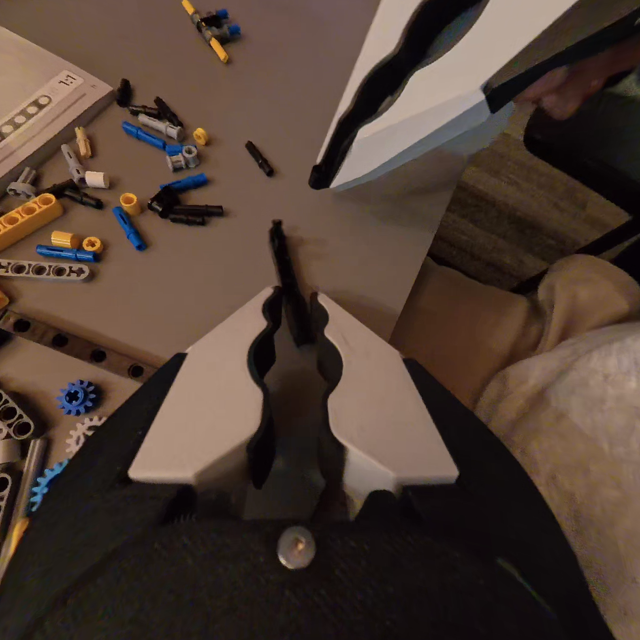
Estimate the true distance between the spot at (210, 297) and the spot at (599, 539).
0.164 m
So which is further, the spot at (576, 91) or the spot at (94, 404)?
the spot at (576, 91)
Which of the spot at (599, 539) and the spot at (210, 297) is the camera farther from?
the spot at (210, 297)
Can you tell if the spot at (374, 339) is more than 0.045 m away from the camera?
yep
